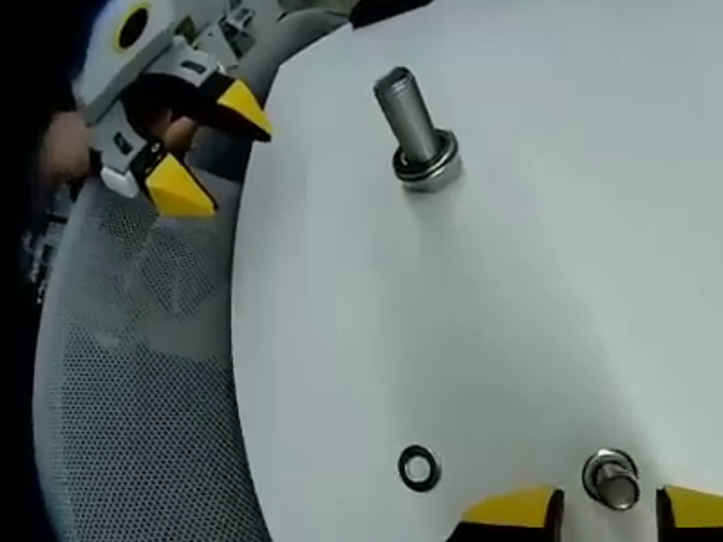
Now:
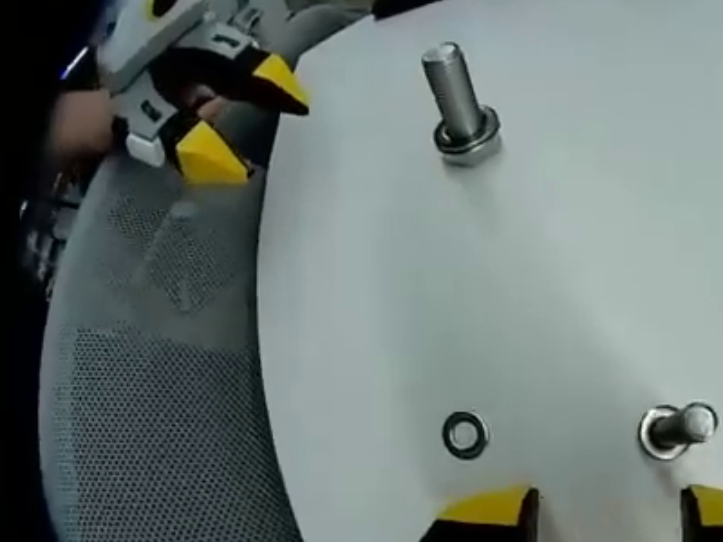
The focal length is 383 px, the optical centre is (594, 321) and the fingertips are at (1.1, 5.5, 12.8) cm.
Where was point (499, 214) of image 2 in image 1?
[461, 238]
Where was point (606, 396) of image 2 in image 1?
[570, 418]
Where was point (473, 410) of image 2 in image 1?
[425, 445]
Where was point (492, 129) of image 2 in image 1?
[450, 152]
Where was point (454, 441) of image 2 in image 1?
[409, 475]
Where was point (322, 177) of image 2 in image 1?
[291, 201]
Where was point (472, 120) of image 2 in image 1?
[430, 144]
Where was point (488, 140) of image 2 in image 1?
[447, 163]
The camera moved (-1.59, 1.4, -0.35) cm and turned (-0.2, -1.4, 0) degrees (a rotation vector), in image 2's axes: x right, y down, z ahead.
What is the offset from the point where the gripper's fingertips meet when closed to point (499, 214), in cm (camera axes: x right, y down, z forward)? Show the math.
In image 1: (461, 238)
Lens distortion: too large to triangulate
Estimated depth ≈ 17.6 cm
Right of the camera ≈ -4.6 cm
Down from the camera ≈ -5.2 cm
From the fingertips = (right, down, depth) - fingertips = (-4.6, -5.2, 17.6) - (1.1, 5.5, 12.8) = (-5.7, -10.7, 4.8) cm
Between the fingers? no
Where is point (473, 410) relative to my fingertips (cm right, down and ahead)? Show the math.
In image 1: (425, 445)
Lens distortion: too large to triangulate
Estimated depth ≈ 14.4 cm
Right of the camera ≈ -4.8 cm
Down from the camera ≈ 3.5 cm
From the fingertips = (right, down, depth) - fingertips = (-4.8, 3.5, 14.4) - (1.1, 5.5, 12.8) = (-5.9, -2.0, 1.6) cm
Between the fingers? no
